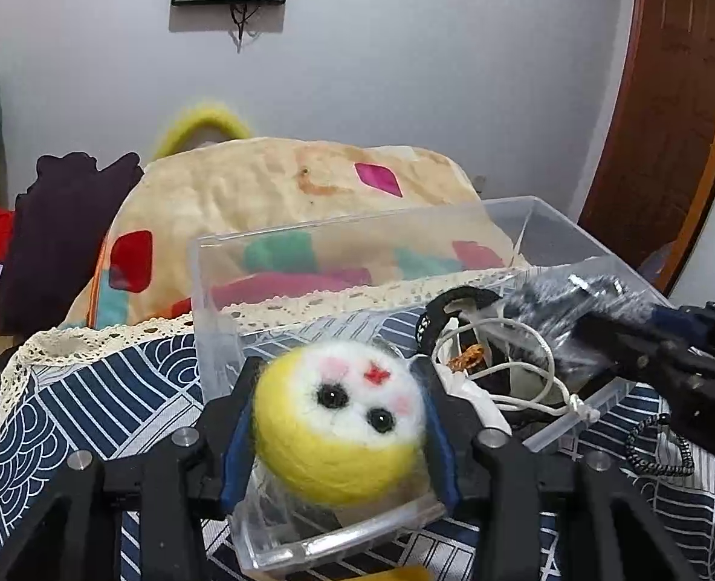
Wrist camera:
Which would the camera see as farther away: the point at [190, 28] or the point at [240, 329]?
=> the point at [190, 28]
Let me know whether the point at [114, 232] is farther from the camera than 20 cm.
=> yes
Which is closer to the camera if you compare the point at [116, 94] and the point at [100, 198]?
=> the point at [100, 198]
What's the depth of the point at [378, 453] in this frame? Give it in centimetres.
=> 8.2 cm
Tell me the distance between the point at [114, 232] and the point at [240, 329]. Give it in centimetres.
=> 40.2 cm
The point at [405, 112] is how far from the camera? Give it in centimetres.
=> 144.5 cm
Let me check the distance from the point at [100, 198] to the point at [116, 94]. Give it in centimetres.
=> 87.5 cm
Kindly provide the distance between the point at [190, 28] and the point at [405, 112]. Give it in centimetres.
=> 94.0 cm
